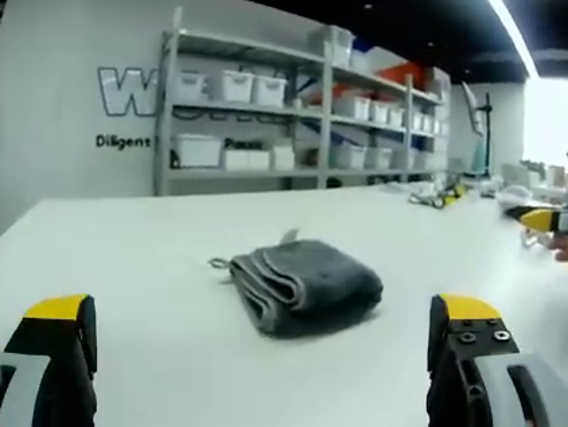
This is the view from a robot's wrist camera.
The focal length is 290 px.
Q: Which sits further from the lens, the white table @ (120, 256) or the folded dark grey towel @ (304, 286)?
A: The white table is the more distant one.
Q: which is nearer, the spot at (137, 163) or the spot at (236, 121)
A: The nearer one is the spot at (137, 163).
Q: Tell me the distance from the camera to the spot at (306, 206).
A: The depth is 106.8 centimeters.
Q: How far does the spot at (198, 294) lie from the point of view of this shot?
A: The camera is 41.4 centimeters from the spot at (198, 294).
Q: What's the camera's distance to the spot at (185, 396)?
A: Maybe 22.1 centimeters.
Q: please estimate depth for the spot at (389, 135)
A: Roughly 394.0 centimeters.
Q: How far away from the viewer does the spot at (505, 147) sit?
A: Around 434.2 centimeters.
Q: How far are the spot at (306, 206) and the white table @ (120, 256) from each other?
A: I'd say 71.2 centimeters.
